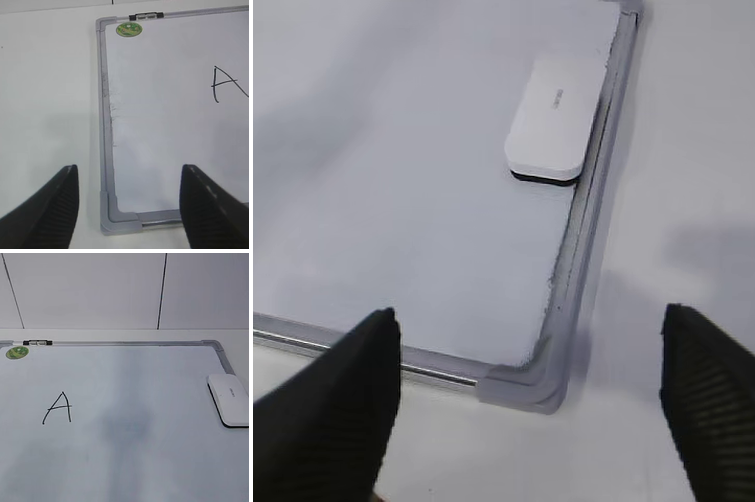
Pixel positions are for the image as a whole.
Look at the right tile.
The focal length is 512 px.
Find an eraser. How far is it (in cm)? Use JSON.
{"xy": [554, 116], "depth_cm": 40.1}
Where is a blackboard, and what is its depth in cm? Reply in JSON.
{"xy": [407, 252], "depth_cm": 36.9}
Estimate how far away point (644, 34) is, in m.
0.523
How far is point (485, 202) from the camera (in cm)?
39.2
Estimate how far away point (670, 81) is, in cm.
47.8
